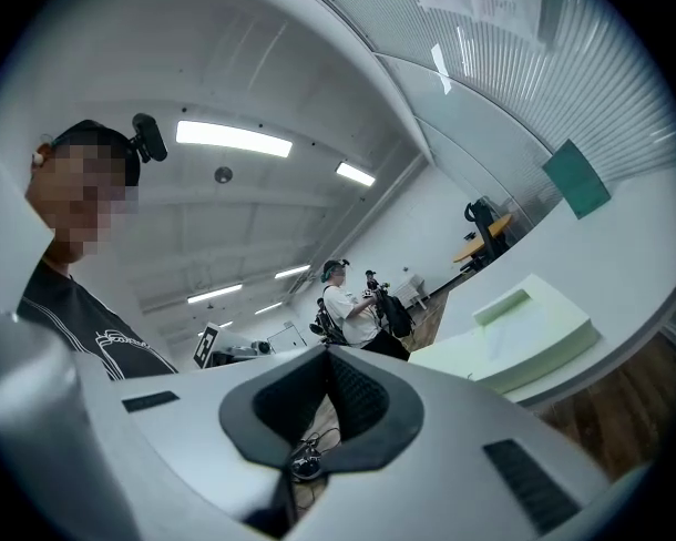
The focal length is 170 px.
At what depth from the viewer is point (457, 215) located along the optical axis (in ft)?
11.517

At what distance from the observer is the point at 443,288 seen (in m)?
4.120

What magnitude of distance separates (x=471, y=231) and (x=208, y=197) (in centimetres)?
565.9

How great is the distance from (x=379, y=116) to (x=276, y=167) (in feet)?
8.122

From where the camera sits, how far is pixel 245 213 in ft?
10.638

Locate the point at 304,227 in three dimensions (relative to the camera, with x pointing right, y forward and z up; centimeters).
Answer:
(-100.0, 480.7, 126.7)

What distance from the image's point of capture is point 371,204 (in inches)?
173.39

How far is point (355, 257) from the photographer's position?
5.521 meters

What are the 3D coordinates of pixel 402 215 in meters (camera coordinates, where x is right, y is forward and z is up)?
(1.794, 4.335, 1.502)

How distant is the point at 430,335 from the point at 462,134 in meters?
2.786

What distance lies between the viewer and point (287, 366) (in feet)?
0.259

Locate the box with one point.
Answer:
(533, 318)

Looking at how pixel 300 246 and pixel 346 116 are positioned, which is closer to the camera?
pixel 346 116

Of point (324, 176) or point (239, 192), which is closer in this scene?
point (239, 192)

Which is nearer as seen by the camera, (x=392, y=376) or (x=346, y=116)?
(x=392, y=376)

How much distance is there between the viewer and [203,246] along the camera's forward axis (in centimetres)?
316.2

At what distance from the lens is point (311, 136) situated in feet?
8.439

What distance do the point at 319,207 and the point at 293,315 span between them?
481.5cm
